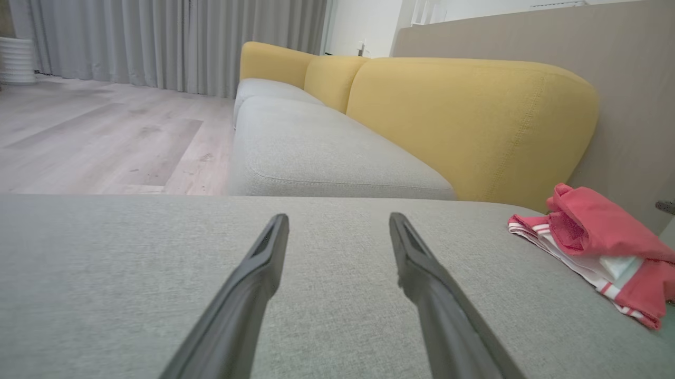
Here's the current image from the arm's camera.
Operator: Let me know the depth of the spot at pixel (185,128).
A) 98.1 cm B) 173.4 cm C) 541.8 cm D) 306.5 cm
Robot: B)
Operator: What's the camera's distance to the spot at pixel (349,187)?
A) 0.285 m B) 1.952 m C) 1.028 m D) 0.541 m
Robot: D)
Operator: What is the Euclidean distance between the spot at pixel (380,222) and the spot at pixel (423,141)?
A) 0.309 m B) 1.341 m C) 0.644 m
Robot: C)
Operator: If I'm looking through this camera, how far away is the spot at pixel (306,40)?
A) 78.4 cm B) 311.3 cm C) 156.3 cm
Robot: B)
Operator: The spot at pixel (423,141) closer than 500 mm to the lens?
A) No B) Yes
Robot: A)
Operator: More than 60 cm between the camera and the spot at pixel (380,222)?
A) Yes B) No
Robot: B)
